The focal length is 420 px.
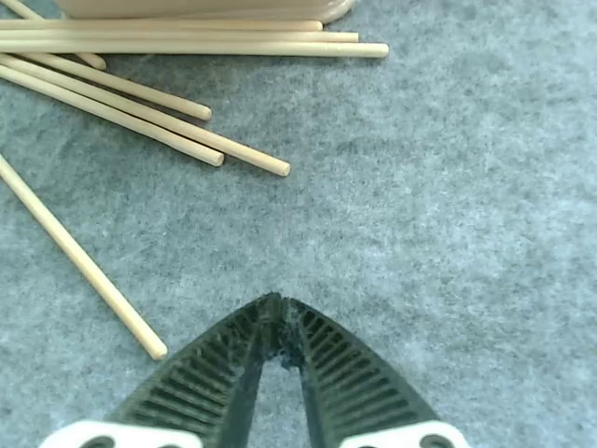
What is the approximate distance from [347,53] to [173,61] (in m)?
0.079

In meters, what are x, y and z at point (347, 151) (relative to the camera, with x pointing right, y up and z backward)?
(0.015, 0.029, -0.167)

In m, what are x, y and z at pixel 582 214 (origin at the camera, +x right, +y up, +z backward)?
(0.096, 0.004, -0.148)

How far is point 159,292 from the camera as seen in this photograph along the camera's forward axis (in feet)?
0.519

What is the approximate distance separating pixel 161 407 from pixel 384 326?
0.082 m

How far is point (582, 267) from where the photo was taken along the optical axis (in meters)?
0.142

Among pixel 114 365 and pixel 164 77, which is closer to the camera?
pixel 114 365

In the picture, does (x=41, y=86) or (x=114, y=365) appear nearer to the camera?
(x=114, y=365)

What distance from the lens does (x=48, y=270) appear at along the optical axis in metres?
0.167

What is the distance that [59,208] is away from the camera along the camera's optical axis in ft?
0.575

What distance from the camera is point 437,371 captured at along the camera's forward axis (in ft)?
0.452

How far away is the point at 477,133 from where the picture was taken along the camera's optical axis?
163mm

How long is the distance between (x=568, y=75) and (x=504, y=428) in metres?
0.134

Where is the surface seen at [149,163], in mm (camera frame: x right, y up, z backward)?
(-67, 25, -177)

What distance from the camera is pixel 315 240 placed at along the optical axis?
0.157 meters

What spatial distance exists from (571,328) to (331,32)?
14.5 cm

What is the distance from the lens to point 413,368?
13.9cm

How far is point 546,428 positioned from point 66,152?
208mm

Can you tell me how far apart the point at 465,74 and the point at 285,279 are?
0.110 metres

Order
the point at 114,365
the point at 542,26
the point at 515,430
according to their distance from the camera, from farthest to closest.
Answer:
the point at 542,26 > the point at 114,365 > the point at 515,430

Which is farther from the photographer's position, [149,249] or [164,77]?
[164,77]

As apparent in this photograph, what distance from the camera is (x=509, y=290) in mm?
143

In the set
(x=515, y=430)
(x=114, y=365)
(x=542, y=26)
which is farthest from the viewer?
(x=542, y=26)
